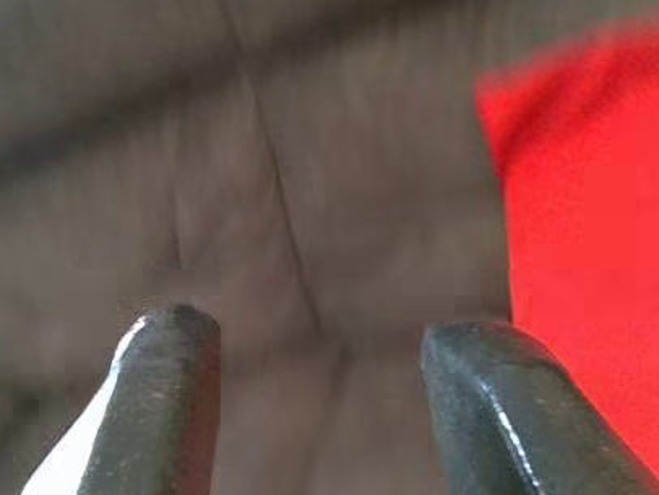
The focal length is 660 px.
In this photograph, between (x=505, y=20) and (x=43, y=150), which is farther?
(x=43, y=150)

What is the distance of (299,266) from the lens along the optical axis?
0.70 m

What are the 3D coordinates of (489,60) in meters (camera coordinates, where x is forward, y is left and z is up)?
(0.567, -0.131, 0.154)

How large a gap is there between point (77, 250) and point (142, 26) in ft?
0.93

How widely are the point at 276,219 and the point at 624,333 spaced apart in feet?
1.25

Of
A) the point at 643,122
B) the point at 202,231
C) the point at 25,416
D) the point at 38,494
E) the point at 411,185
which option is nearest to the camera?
the point at 38,494

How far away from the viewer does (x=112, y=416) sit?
0.207ft

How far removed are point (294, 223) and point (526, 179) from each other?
0.791 feet

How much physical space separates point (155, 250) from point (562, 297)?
45.7cm

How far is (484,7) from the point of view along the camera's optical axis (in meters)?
0.56

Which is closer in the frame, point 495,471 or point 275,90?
point 495,471

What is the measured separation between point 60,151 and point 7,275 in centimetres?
17.9

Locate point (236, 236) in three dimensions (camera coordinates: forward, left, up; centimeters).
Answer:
(70.7, 10.3, 1.2)

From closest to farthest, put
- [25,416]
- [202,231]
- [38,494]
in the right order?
[38,494] < [202,231] < [25,416]

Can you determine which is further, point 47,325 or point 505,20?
point 47,325

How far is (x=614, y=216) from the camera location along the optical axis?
0.47 m

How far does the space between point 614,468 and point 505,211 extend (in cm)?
54.7

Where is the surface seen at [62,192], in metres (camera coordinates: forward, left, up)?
(0.770, 0.323, 0.067)

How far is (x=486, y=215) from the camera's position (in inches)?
23.47

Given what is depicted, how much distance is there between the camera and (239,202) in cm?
69.6

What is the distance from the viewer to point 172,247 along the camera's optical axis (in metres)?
0.73

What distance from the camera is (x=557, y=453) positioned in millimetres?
63

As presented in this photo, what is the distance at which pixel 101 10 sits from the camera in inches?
25.11
